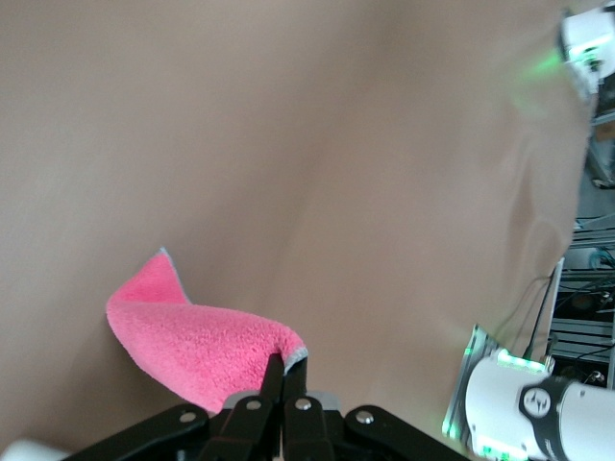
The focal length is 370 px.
The towel at pixel <198, 340> and the spot at <503, 33>: which of them is farther from the lens? Answer: the spot at <503, 33>
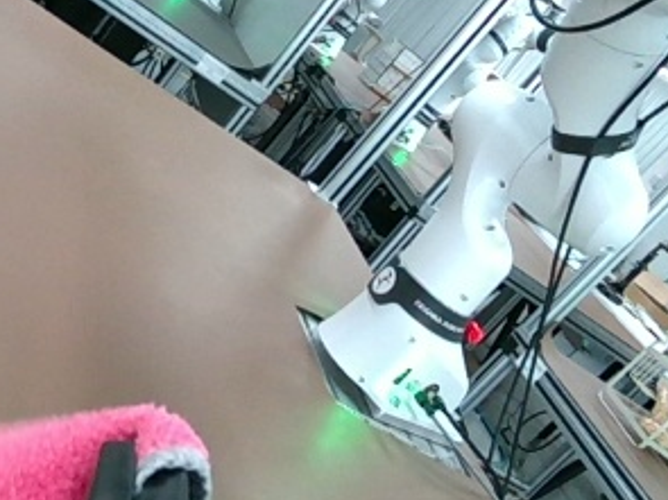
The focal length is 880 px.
The spot at <177, 229> and the spot at <603, 55>: which of them is farther from the lens? Answer: the spot at <177, 229>
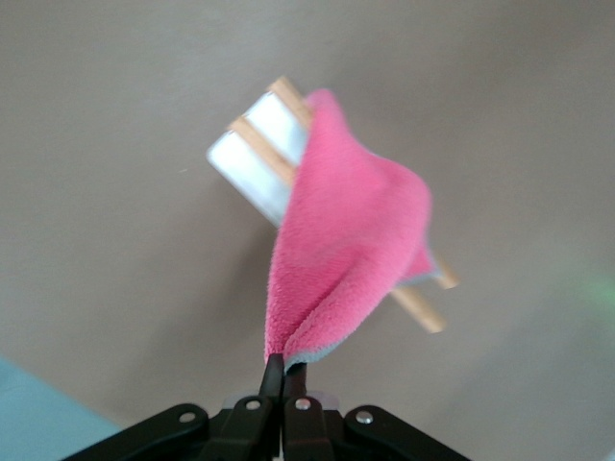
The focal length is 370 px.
The towel at pixel <346, 240> and the rods at pixel <423, 312>: which of them is farther from the lens? Answer: the rods
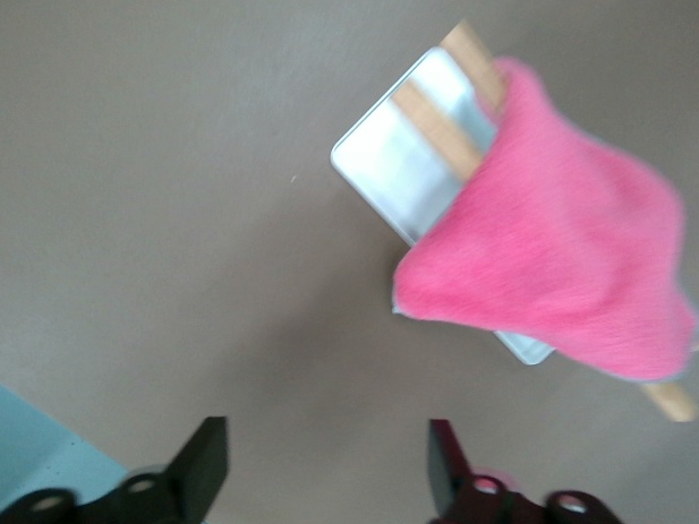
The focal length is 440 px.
The rack at pixel <399, 163> and the towel at pixel <569, 266>: which of them is farther from the lens? Answer: the rack
